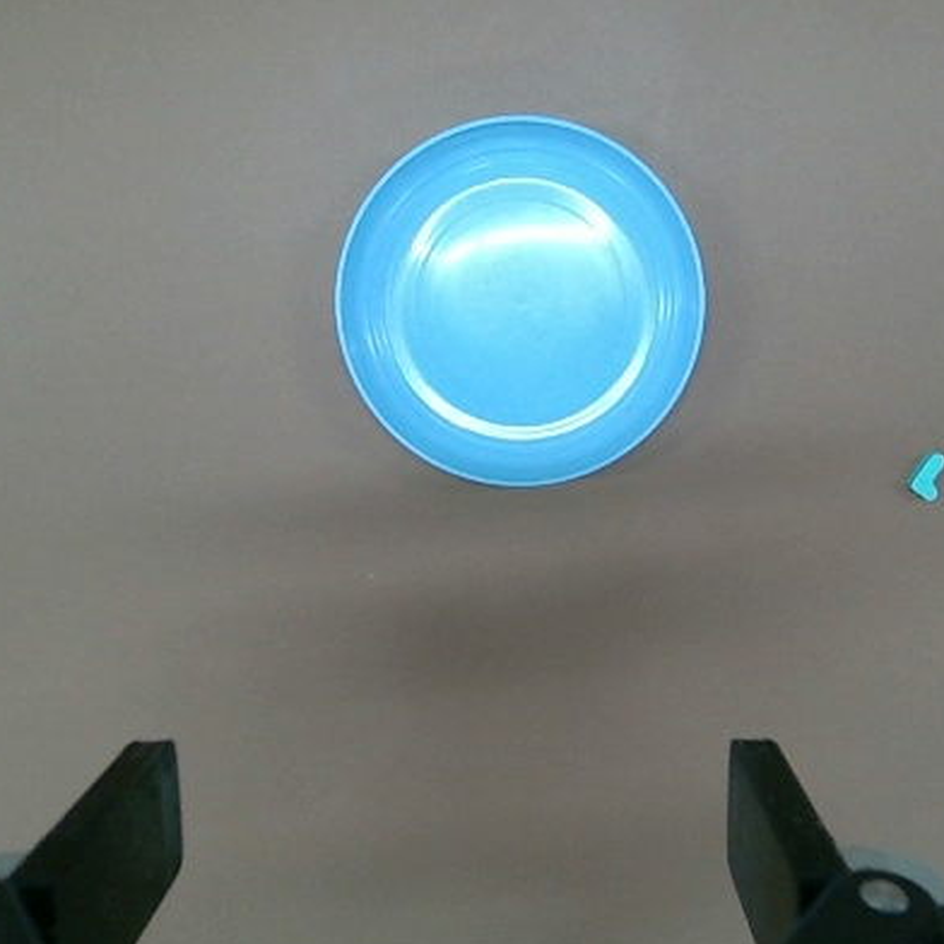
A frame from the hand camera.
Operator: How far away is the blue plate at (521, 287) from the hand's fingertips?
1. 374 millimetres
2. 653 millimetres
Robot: 1
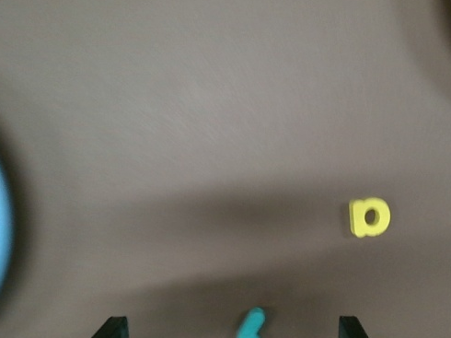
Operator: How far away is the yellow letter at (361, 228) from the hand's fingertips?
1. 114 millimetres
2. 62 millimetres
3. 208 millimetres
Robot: 1
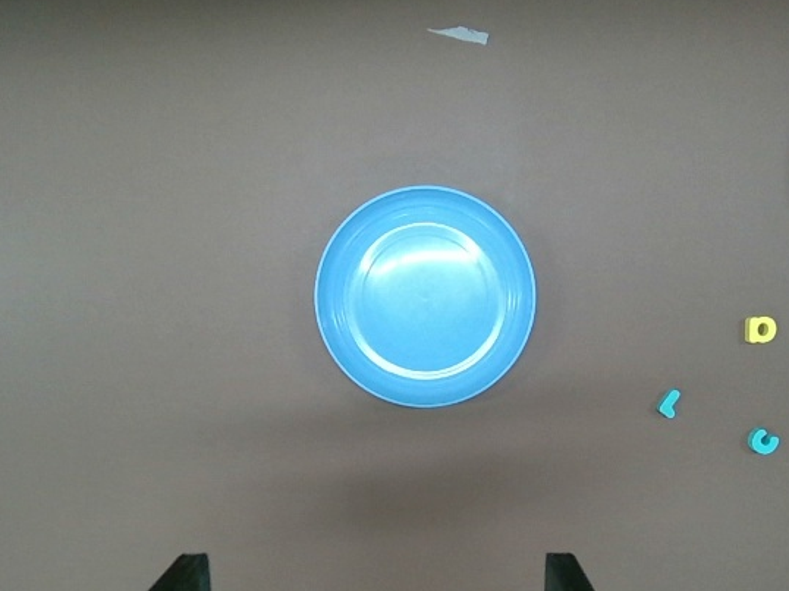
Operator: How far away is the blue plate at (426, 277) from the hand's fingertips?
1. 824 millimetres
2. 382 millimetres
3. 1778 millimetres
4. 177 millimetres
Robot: 2
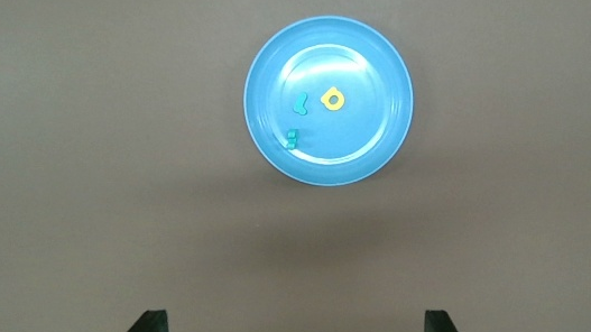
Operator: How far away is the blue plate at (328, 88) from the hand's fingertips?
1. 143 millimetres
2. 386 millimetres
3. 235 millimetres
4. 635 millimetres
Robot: 2
